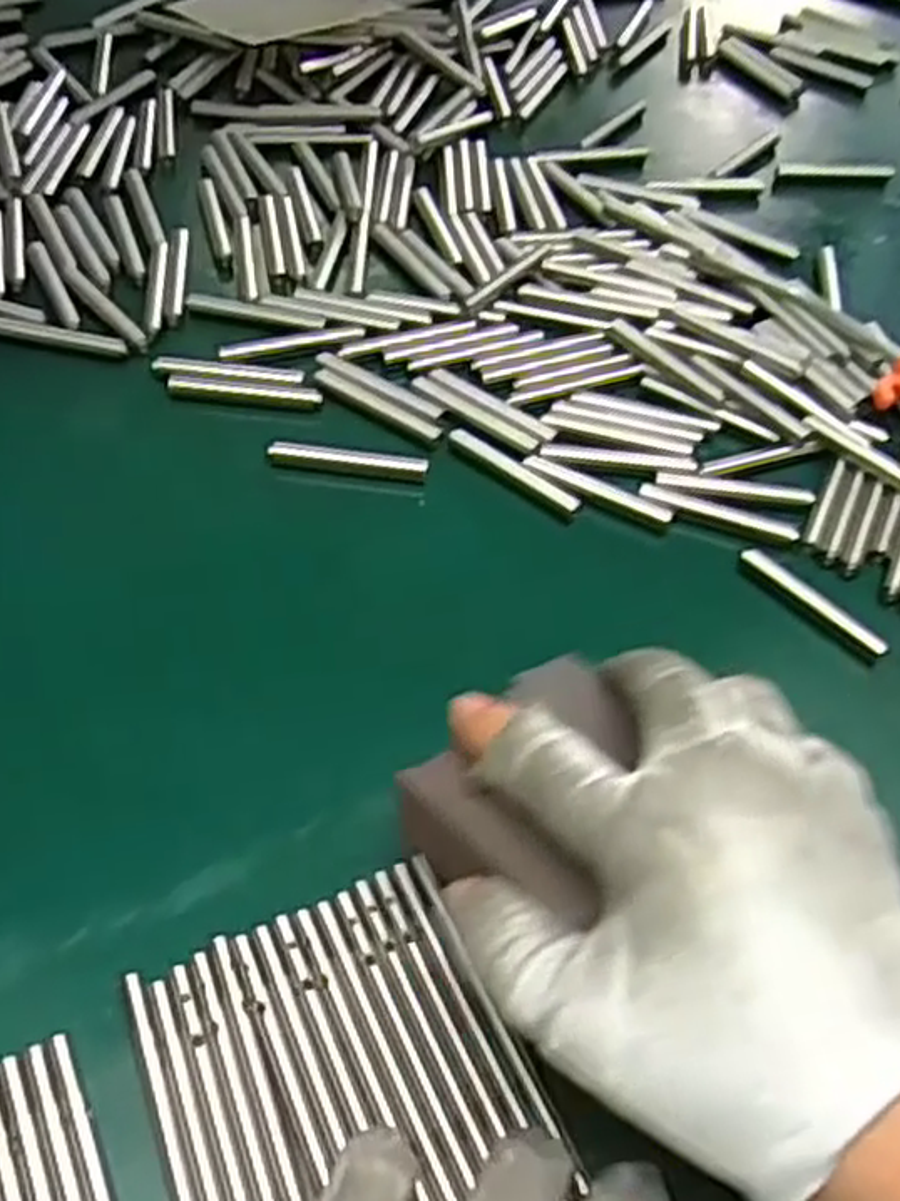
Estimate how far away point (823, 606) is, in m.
0.391
